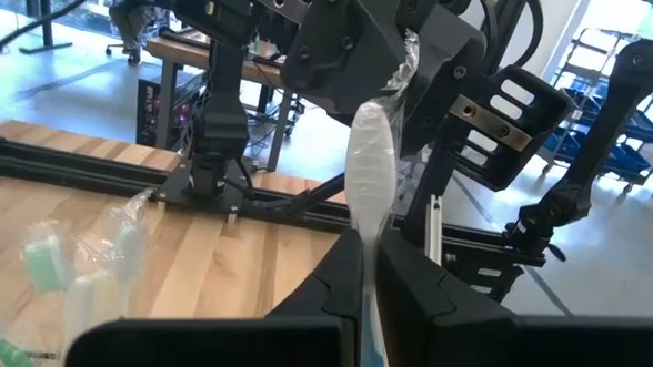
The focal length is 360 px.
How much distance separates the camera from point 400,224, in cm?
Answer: About 65.0 centimeters.
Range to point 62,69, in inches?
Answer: 130.9 inches from the camera.
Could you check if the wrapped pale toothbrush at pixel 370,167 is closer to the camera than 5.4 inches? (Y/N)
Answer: Y
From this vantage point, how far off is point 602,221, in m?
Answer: I'd say 3.506 meters.
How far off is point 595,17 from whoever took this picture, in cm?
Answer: It's about 362.7 centimeters away.
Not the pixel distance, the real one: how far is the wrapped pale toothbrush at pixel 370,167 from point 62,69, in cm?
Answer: My estimate is 417.4 centimeters.
